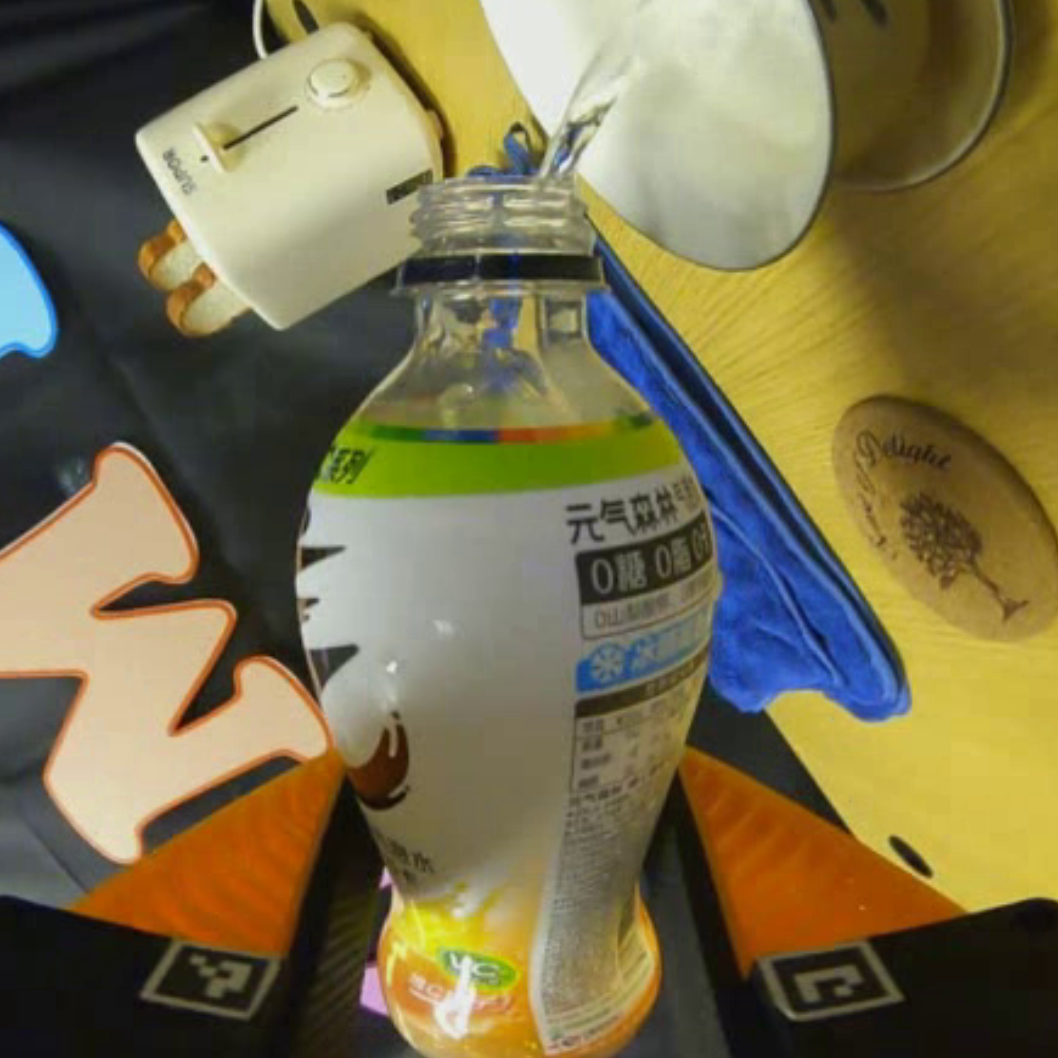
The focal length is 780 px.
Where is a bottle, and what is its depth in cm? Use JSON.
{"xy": [507, 550], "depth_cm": 8.5}
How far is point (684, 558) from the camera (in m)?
0.09
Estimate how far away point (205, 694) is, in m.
0.59
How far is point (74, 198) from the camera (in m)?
0.60
